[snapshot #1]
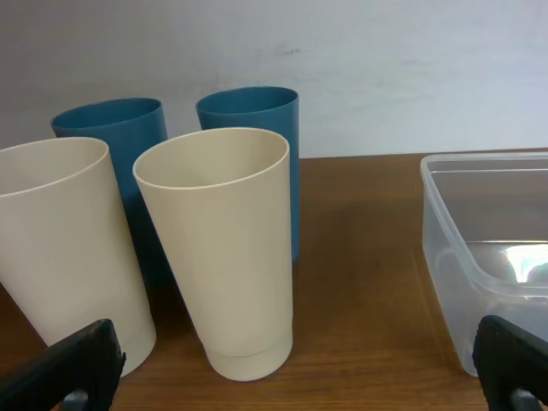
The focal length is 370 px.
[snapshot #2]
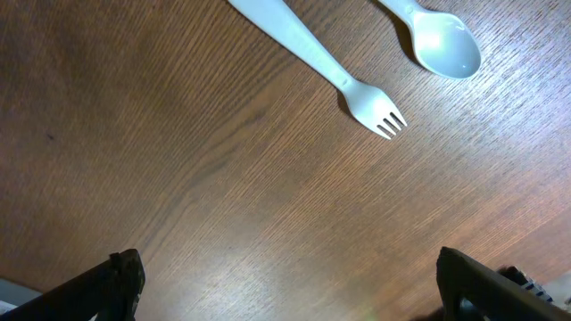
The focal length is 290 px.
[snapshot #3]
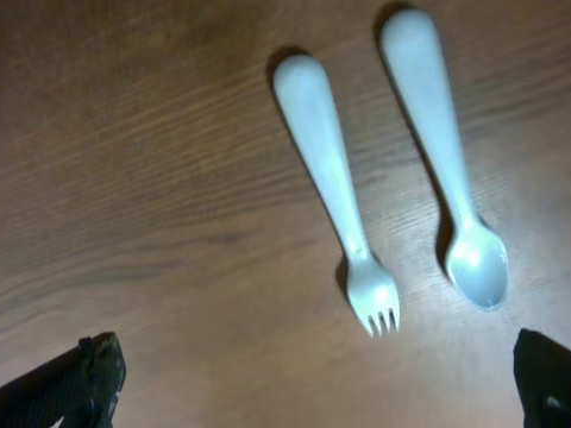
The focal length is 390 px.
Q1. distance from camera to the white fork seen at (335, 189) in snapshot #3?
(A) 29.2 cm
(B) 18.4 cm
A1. B

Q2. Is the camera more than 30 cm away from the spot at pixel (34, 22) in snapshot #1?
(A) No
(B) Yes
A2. B

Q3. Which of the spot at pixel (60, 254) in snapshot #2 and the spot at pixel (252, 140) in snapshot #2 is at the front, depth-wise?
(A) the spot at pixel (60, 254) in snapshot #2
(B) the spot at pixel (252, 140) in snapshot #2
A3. B

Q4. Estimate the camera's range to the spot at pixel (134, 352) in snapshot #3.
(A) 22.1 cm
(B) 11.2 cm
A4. A

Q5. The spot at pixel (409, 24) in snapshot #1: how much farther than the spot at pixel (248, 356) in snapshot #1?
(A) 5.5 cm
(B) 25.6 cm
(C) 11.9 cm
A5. B

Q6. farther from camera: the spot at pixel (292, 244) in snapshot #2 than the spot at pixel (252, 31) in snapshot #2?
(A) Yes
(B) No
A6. A

